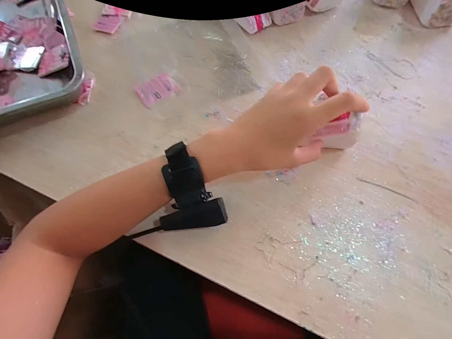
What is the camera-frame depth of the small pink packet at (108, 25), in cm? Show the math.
Edge pixels: (92, 27), (124, 17)
Physical span across the line of sight ≈ 6.1 cm
Span in the image = √((124 - 92)² + (27 - 17)²) = 34 px
Focal length ≈ 210 px
Depth = focal length · physical span / span in the image = 210 · 6.1 / 34 = 37.7 cm
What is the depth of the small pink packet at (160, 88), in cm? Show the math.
Edge pixels: (139, 98), (175, 80)
Physical span across the line of sight ≈ 6.2 cm
Span in the image = √((175 - 139)² + (98 - 80)²) = 40 px
Depth = focal length · physical span / span in the image = 210 · 6.2 / 40 = 32.5 cm
